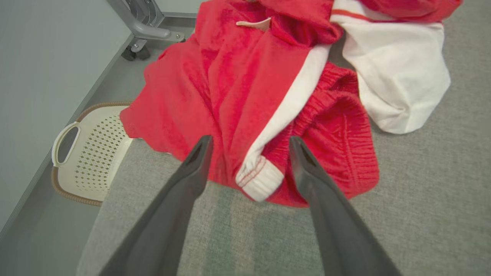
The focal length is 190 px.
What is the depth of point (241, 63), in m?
0.141
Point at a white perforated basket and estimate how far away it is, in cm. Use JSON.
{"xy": [92, 153], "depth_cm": 51.4}
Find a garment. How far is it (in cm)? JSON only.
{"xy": [161, 111], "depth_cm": 16.9}
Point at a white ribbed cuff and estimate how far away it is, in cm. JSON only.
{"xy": [261, 180], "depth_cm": 9.6}
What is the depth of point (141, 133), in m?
0.178
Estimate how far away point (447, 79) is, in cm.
12.6
